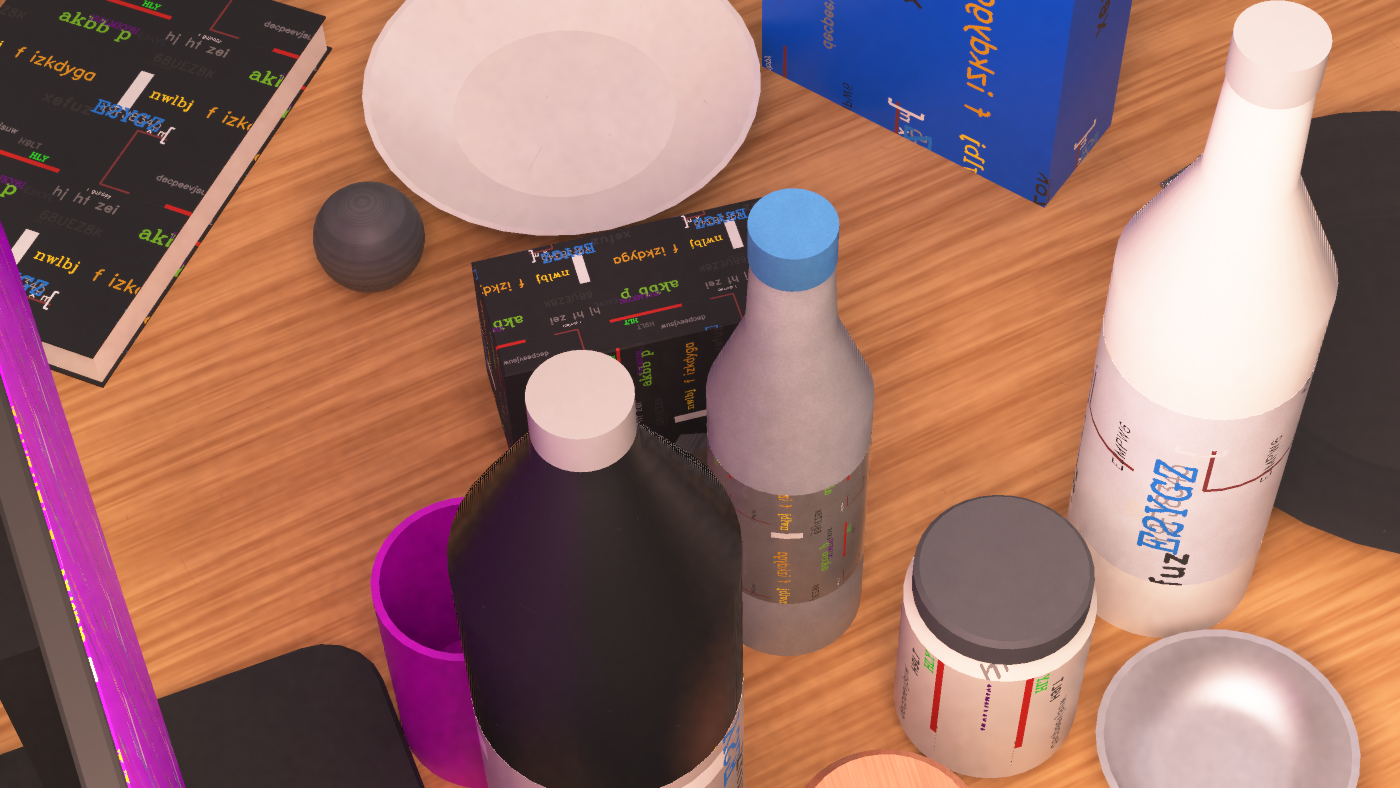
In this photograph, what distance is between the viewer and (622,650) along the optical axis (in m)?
0.729

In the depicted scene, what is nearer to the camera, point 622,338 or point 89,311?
point 622,338

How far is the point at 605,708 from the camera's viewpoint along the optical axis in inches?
29.44

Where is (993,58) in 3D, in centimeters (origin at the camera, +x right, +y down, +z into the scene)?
(12.4, -14.2, 108.0)

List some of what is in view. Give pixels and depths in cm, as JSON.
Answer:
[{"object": "bottle", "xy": [1209, 346], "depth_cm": 85.1}]

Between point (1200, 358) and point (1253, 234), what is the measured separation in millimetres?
50

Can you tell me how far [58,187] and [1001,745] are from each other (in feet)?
1.592

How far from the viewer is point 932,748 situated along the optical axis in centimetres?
95.9

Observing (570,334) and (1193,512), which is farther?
(570,334)

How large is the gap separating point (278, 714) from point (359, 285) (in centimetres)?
20.2

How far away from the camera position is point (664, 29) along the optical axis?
1185 millimetres

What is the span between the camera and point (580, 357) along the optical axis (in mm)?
701

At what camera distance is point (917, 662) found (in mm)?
924

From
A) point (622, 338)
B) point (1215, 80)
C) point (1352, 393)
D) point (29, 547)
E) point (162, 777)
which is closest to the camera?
point (29, 547)

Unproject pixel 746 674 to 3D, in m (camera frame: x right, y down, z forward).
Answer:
(0.018, 0.110, 0.997)

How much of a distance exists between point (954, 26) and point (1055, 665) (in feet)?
1.012

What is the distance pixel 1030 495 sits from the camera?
41.07 inches

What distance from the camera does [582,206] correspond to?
112.5 cm
